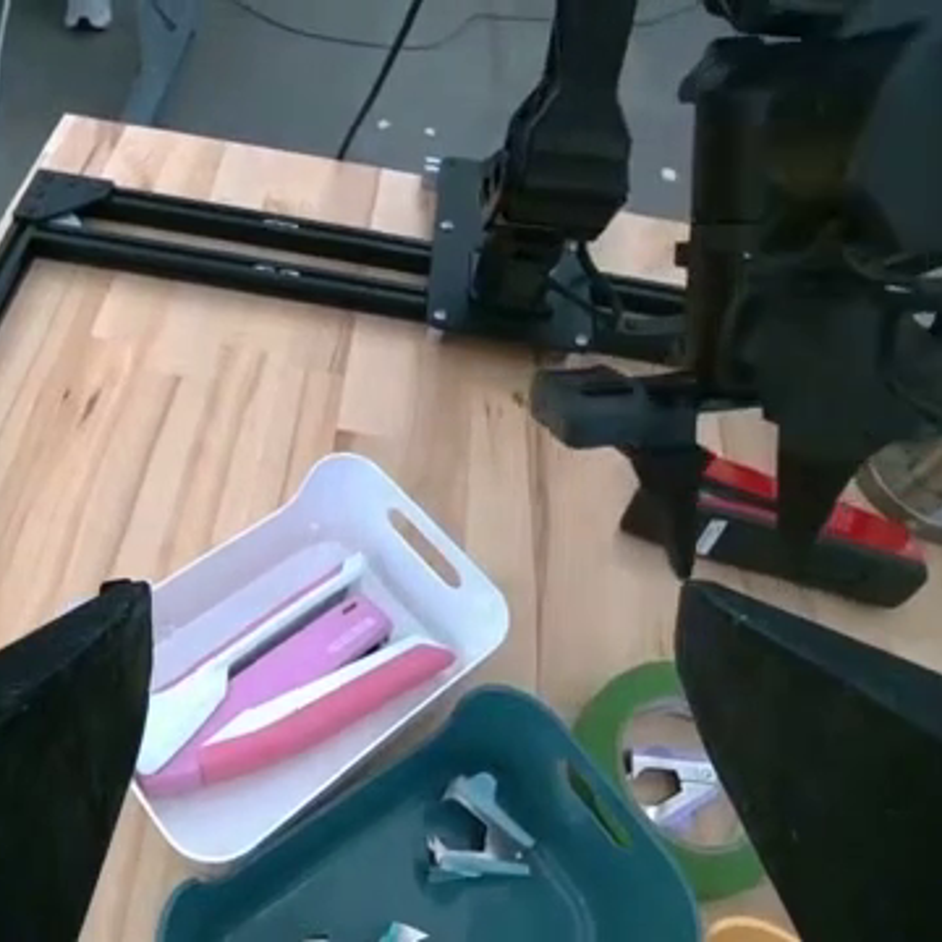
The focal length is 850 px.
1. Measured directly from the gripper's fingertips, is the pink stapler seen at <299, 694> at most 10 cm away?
no
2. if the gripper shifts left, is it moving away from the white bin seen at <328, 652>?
no
